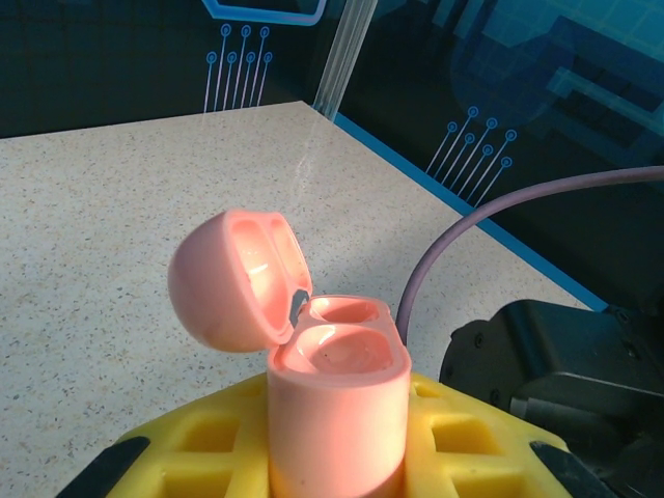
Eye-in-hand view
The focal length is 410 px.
> From where this photo was taken, how far away is the point at (359,64) in cm? Just the number.
76.6
> Could you estimate how far the point at (429,406) is from the camera in cm? Just the number.
7.1
> Report the depth value at the point at (589,104). (in cm) Just the number.
55.8
> What distance separates the point at (391,243) from the point at (319,376) in cm? Just the number.
49.4
> Estimate the distance between the camera and the point at (391,243). (in cm) Just the number.
54.2
